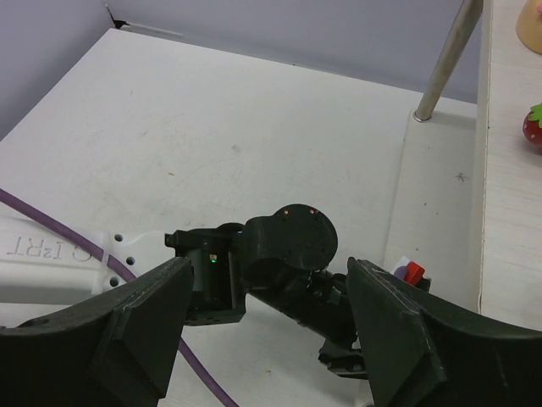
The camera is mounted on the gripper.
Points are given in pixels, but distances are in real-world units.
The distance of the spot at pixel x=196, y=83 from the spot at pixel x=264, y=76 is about 6 inches.
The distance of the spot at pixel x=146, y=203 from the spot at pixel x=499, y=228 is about 21 inches.
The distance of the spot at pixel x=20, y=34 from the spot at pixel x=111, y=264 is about 29 inches.
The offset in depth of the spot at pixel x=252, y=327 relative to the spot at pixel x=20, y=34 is -9 inches.
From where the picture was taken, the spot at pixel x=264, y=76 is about 29 inches away.
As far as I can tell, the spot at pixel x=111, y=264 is 10 inches from the camera.
